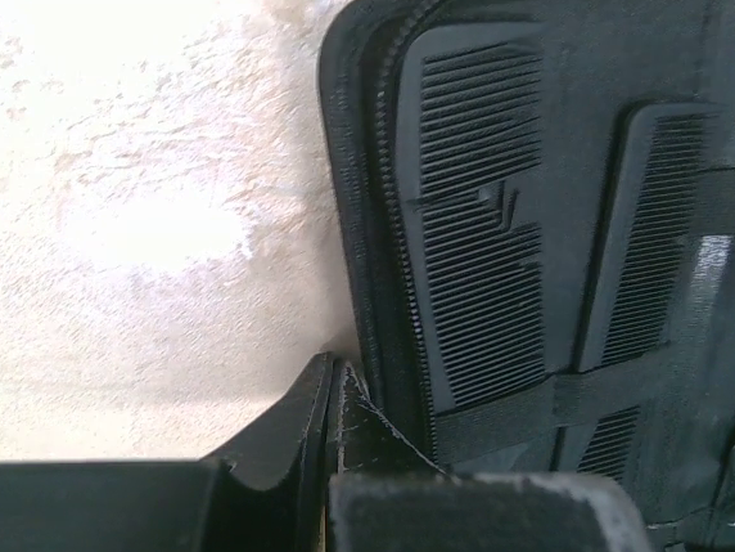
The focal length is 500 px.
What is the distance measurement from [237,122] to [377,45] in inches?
1.55

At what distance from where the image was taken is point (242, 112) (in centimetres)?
11.8

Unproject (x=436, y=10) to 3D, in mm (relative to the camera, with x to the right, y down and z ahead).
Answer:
(13, -51, 96)

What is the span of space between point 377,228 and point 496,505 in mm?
88

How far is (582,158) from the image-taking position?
11.8 cm

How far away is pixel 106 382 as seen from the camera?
5.77 inches

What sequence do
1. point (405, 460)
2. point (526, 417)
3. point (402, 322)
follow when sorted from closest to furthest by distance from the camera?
point (405, 460)
point (402, 322)
point (526, 417)

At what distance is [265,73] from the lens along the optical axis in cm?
11.5

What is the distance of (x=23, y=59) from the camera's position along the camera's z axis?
0.109 metres

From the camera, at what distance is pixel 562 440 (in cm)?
15.3

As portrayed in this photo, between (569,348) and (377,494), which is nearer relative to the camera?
(377,494)

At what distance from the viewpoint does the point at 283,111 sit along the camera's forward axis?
118 mm

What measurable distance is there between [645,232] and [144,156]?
5.03 inches

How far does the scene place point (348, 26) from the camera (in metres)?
0.099

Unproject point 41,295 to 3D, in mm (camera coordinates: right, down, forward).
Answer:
(-88, 5, 133)

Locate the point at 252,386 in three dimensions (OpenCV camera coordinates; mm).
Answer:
(-35, 34, 151)

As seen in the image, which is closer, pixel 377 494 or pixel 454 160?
pixel 377 494

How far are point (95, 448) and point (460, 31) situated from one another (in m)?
0.158

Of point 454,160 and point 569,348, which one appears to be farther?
point 569,348

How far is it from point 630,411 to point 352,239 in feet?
0.348

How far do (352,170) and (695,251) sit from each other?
9.7 centimetres

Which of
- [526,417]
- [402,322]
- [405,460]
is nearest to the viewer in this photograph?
[405,460]

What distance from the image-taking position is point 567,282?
13.3 cm
